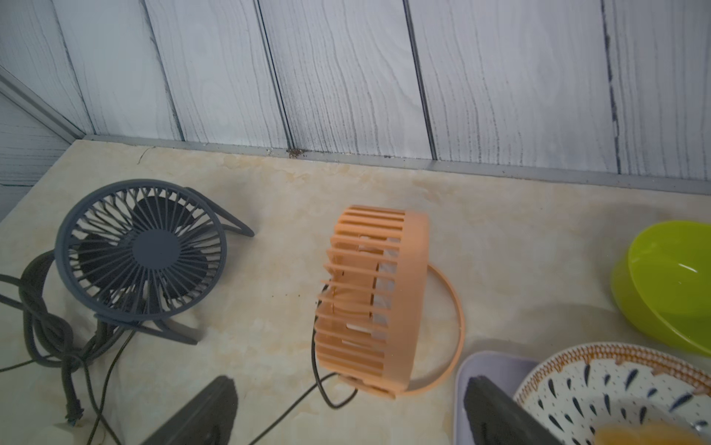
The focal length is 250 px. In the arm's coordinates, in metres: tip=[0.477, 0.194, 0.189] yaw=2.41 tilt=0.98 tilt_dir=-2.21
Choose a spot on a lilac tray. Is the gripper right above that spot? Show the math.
Lilac tray: at (504, 368)
Where the gripper would land: (377, 385)
Offset right in the image ≈ 0.118 m
Offset up in the image ≈ 0.013 m
Image right, in the arm's axes = (cos(yaw), sin(yaw)) = (cos(2.41), sin(2.41)) = (-0.744, 0.668)
Image up, in the arm's axes = (-sin(yaw), cos(yaw)) = (-0.668, -0.744)
Move = offset right × image right + offset up × image up = 0.118 × (-0.744, 0.668) + 0.013 × (-0.668, -0.744) = (-0.096, 0.069) m
New position = tip + move = (0.477, 0.194) + (-0.096, 0.069) = (0.381, 0.263) m
Length of the move = √((-0.096)² + 0.069²) = 0.118 m
Lined up (within 0.02 m)? 0.118 ≥ 0.02, so no
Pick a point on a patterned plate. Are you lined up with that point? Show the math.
Patterned plate: at (601, 383)
Where the gripper would land: (377, 385)
Offset right in the image ≈ 0.184 m
Offset up in the image ≈ 0.002 m
Image right, in the arm's axes = (cos(yaw), sin(yaw)) = (cos(2.41), sin(2.41)) = (-0.744, 0.668)
Image up, in the arm's axes = (-sin(yaw), cos(yaw)) = (-0.668, -0.744)
Move = offset right × image right + offset up × image up = 0.184 × (-0.744, 0.668) + 0.002 × (-0.668, -0.744) = (-0.138, 0.121) m
New position = tip + move = (0.477, 0.194) + (-0.138, 0.121) = (0.339, 0.315) m
Length of the move = √((-0.138)² + 0.121²) = 0.184 m
Lined up (within 0.02 m)? 0.184 ≥ 0.02, so no
